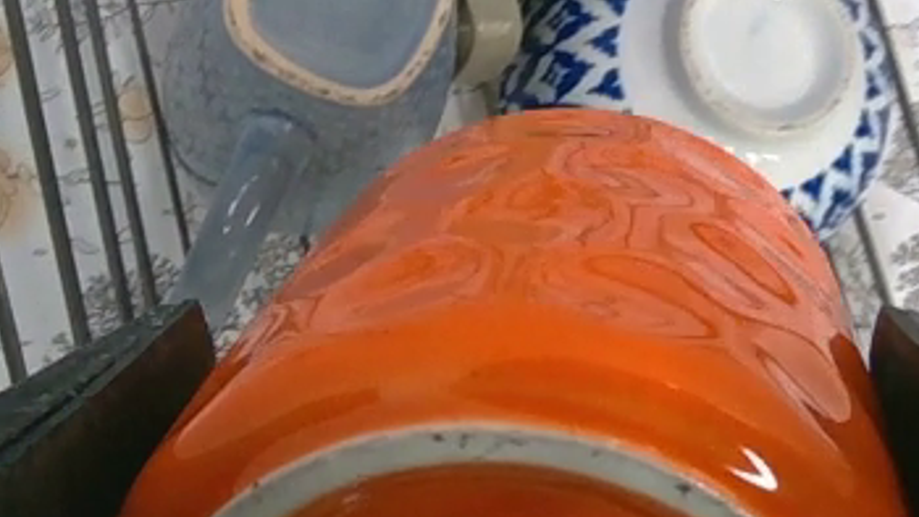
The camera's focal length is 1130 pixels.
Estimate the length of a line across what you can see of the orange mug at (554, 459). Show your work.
Physical size ≈ 6.6 cm
Edges: (153, 459), (886, 459)
Size in pixels = 886 - 153 = 733 px
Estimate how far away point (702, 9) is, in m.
0.286
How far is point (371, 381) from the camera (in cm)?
9.3
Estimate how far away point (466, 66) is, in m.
0.289
